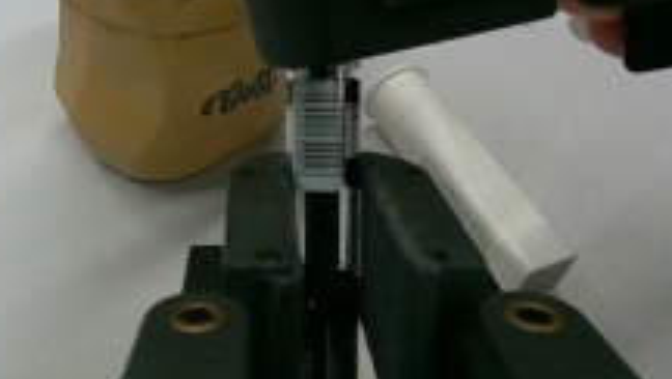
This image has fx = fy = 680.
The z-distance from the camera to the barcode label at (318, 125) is 8 cm.
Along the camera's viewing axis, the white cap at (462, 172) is 22 cm out.
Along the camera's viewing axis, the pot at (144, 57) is 19 cm out.
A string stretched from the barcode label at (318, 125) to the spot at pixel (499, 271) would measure 14 cm.
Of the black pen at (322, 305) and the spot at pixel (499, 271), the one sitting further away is the spot at pixel (499, 271).
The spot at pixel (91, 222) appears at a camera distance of 21 cm.
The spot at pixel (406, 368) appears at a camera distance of 7 cm.
